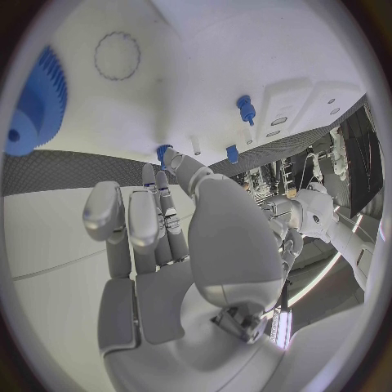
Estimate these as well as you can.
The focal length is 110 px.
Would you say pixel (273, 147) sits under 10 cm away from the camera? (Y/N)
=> N
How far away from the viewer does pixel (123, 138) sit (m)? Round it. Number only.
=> 0.09
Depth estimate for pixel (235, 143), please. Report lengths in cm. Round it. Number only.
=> 18
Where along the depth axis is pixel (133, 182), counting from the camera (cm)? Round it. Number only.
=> 25
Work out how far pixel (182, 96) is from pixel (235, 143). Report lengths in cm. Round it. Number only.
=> 14
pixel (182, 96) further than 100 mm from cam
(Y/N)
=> N
